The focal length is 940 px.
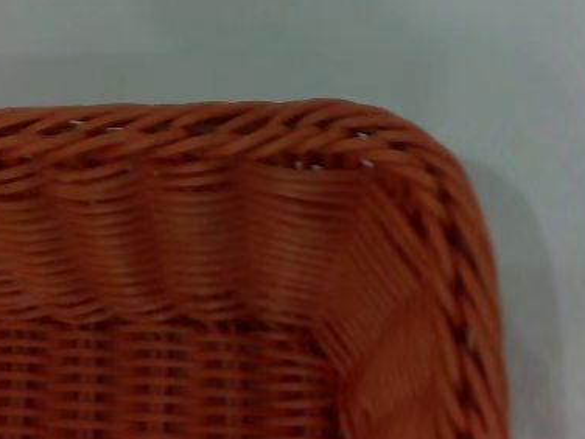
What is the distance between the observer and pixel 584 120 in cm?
32.3

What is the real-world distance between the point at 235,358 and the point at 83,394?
0.162ft

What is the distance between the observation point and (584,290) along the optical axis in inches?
12.10

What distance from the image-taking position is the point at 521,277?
0.309 meters

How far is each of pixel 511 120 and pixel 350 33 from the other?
64 millimetres

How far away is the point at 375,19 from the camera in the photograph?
0.336 metres

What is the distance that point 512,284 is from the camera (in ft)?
1.013

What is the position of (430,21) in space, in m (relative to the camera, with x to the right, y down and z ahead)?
(0.049, -0.071, 0.335)

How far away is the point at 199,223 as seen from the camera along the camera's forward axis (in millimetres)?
264

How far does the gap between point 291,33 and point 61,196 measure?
0.120m

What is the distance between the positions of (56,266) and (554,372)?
0.157m

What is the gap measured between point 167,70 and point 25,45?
0.178 feet

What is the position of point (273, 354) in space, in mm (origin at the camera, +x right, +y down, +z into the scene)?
(-6, 43, 299)

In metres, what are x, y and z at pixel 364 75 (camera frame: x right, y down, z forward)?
(0.025, -0.051, 0.330)

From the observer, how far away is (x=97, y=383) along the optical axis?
0.980ft

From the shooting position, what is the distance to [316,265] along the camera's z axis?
27.5 cm

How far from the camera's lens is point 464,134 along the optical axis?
0.323m

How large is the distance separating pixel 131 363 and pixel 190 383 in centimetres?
2.0
